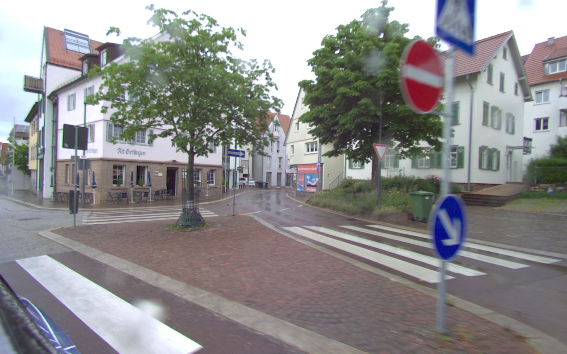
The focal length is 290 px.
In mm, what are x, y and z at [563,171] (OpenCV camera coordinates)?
(15203, -228, 15736)

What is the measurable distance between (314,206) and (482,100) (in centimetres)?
1202

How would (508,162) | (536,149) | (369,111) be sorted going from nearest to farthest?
1. (369,111)
2. (508,162)
3. (536,149)

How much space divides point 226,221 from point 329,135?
7088mm

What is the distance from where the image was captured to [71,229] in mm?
9435

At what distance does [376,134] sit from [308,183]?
17875 mm

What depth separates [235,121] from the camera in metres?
9.71

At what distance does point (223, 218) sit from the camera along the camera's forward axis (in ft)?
40.4

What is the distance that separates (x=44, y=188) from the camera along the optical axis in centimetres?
2634

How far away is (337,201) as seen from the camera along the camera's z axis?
56.9 ft

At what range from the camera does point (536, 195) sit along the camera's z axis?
1581 cm

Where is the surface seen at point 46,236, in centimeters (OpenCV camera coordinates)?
(-684, 172, 865)

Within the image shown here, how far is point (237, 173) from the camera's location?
132 ft

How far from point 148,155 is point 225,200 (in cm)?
667

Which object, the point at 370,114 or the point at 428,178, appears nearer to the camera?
the point at 370,114

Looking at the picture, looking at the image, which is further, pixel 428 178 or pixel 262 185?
pixel 262 185

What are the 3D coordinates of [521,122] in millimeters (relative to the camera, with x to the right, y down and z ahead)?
(18472, -3939, 22439)

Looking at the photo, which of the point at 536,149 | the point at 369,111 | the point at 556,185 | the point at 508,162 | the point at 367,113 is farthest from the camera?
the point at 536,149

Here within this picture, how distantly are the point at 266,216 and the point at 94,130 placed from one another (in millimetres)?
14355

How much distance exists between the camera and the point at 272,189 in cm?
5319

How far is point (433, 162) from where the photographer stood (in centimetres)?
1948

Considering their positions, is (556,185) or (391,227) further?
(556,185)

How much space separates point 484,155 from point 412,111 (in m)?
9.65
